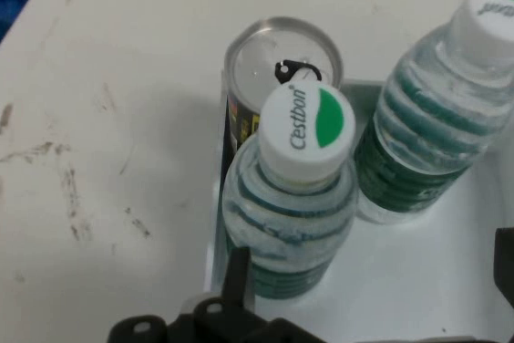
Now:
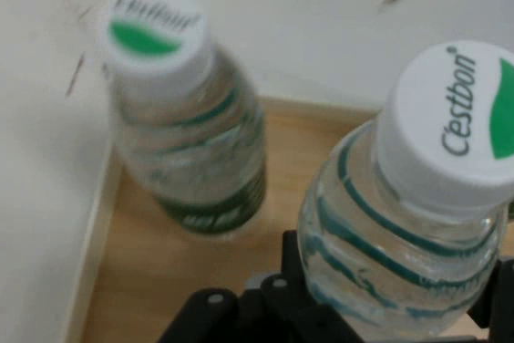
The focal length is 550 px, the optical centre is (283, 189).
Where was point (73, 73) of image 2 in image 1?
out of view
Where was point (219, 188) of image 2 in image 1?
out of view
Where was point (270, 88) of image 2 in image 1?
out of view
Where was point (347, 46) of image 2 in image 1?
out of view
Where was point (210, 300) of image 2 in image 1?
on the gripper
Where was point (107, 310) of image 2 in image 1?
out of view
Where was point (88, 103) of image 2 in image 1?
out of view
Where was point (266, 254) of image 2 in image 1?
out of view
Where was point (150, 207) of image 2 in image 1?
out of view
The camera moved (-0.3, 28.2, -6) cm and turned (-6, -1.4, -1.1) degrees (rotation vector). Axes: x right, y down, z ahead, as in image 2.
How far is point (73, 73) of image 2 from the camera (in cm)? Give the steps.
Match in image 1: out of view, so can't triangulate
Depth by eye ~ 35.8 cm
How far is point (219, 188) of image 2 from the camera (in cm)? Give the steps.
Match in image 1: out of view, so can't triangulate
Depth by eye ~ 22.7 cm
